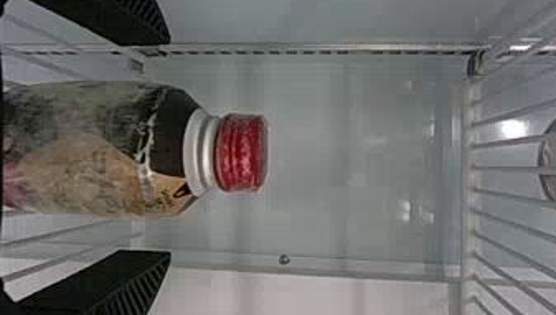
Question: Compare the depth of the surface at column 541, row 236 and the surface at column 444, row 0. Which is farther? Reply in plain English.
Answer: The surface at column 444, row 0 is the farther one.

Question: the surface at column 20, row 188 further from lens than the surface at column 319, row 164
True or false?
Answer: False

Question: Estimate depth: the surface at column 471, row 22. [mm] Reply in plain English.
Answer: Around 227 millimetres.

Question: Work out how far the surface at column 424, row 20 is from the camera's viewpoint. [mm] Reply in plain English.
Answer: 230 millimetres.

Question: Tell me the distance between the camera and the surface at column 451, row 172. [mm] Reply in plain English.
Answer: The surface at column 451, row 172 sits about 302 millimetres away.

